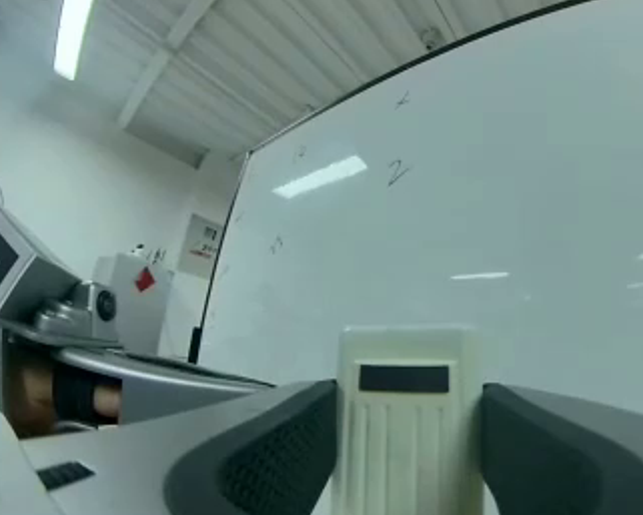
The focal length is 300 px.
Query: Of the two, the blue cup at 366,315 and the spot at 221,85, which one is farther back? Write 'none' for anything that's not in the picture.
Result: none
Query: Of the two, the spot at 627,143 and the spot at 141,241, which is closest to the camera?
Result: spot at 627,143
Query: Estimate depth: the whiteboard at 579,191. (in m)
Write 'none' for anything that's not in the picture.
Result: 0.239
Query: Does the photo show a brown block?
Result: No.
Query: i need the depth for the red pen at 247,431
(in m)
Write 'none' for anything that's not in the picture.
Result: none
Query: Along the viewing direction, how far away is the spot at 601,327, in m?
Result: 0.196
